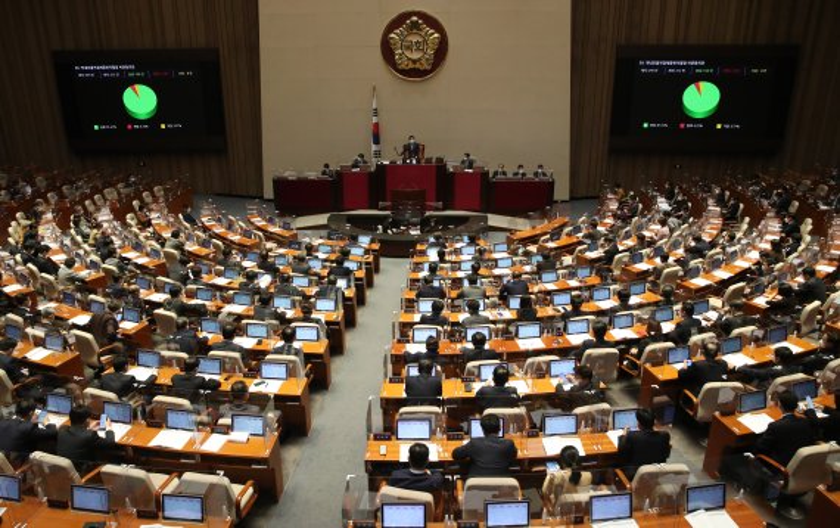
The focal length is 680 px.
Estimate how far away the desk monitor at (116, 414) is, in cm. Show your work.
Opposite edges: (102, 412), (133, 412)
Actual span ≈ 33.3 cm
Apparent span = 133 − 102 = 31 px
Depth = focal length × actual span ÷ apparent span = 680 × 33.3 ÷ 31 = 730.5 cm
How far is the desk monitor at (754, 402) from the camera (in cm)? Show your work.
Opposite edges: (737, 403), (767, 398)
Actual span ≈ 33.0 cm
Apparent span = √((767 − 737)² + (403 − 398)²) = 30 px
Depth = focal length × actual span ÷ apparent span = 680 × 33.0 ÷ 30 = 748.0 cm
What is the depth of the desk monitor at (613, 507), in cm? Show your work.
Opposite edges: (588, 509), (632, 505)
Actual span ≈ 36.6 cm
Apparent span = √((632 − 588)² + (509 − 505)²) = 44 px
Depth = focal length × actual span ÷ apparent span = 680 × 36.6 ÷ 44 = 565.6 cm
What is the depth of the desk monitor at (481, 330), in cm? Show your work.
Opposite edges: (464, 334), (491, 332)
Actual span ≈ 38.0 cm
Apparent span = √((491 − 464)² + (334 − 332)²) = 27 px
Depth = focal length × actual span ÷ apparent span = 680 × 38.0 ÷ 27 = 957.0 cm
